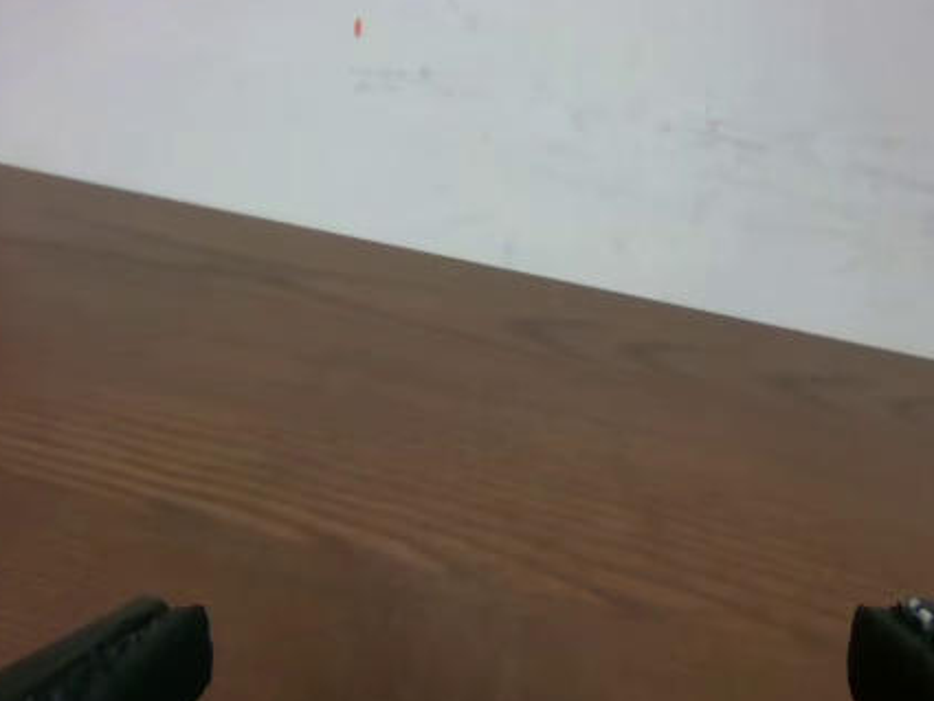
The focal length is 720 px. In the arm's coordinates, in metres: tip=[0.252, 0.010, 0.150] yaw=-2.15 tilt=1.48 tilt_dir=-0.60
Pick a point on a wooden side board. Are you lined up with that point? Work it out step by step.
Wooden side board: at (532, 504)
Going straight down, the gripper lands: below the picture
Error right in the picture ≈ 0.032 m
Error up in the picture ≈ 0.232 m
Picture right, in the arm's axes = (cos(yaw), sin(yaw)) = (cos(-2.15), sin(-2.15)) = (-0.547, -0.837)
Picture up, in the arm's axes = (-sin(yaw), cos(yaw)) = (0.837, -0.547)
Move = error right * picture right + error up * picture up = 0.032 * (-0.547, -0.837) + 0.232 * (0.837, -0.547) = (0.177, -0.154) m
New position = tip + move = (0.252, 0.010) + (0.177, -0.154) = (0.429, -0.144) m
Length of the move = sqrt(0.177^2 + (-0.154)^2) = 0.235 m
Lined up (within 0.02 m)? 0.235 >= 0.02, so no
